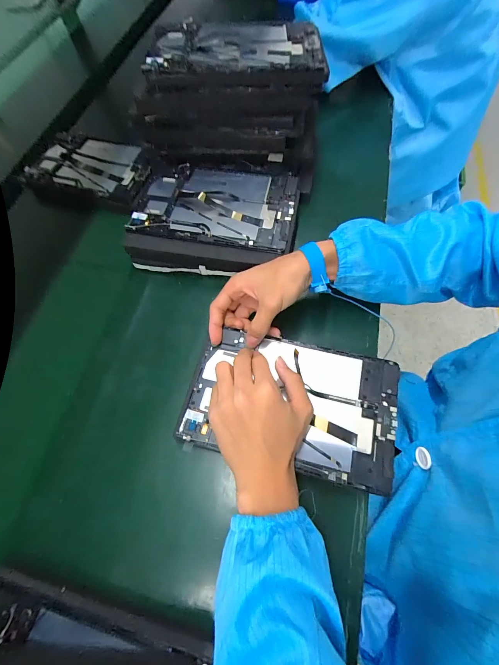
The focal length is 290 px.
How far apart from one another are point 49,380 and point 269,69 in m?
0.524

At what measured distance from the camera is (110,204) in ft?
1.704

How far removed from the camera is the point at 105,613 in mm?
273

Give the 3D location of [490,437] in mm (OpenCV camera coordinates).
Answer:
(169, 73, 198)

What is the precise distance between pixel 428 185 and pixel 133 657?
1.035 m

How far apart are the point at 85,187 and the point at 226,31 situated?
33.4cm

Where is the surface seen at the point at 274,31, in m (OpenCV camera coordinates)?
(0.037, -0.445, 0.427)

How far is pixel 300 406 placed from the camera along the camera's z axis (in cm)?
30.1

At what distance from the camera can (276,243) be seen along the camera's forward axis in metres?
0.406

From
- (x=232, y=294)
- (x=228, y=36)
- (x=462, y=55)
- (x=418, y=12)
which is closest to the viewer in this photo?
(x=232, y=294)

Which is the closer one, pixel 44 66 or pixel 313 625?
pixel 313 625

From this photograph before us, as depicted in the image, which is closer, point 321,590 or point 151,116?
point 321,590

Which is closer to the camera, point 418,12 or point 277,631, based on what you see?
point 277,631

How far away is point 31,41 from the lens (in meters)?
0.948

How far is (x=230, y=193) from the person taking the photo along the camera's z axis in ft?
1.461

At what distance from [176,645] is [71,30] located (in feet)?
4.883

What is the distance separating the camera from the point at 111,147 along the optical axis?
563 millimetres

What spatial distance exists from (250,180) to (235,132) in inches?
2.62

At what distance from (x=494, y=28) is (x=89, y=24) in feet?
5.614

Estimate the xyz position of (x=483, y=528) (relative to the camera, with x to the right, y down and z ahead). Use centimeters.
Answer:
(15.1, 12.6, 18.3)

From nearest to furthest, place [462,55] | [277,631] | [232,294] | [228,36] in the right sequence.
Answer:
1. [277,631]
2. [232,294]
3. [228,36]
4. [462,55]

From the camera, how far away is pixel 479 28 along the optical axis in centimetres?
52.4

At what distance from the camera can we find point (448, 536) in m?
0.213
